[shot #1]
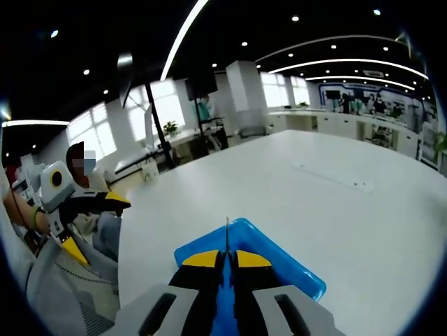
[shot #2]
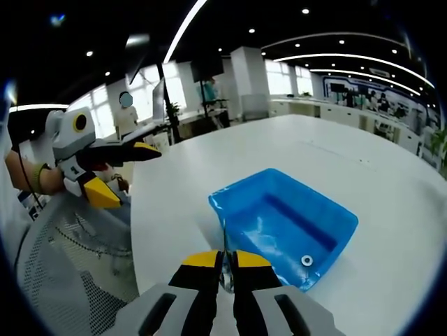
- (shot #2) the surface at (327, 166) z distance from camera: 0.31 m
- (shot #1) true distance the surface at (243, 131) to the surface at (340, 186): 2.24 m
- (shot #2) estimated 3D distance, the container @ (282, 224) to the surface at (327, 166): 0.24 m
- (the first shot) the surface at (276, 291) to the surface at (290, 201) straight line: 0.29 m
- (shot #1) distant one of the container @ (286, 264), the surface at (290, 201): the surface at (290, 201)
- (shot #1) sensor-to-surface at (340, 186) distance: 0.31 m
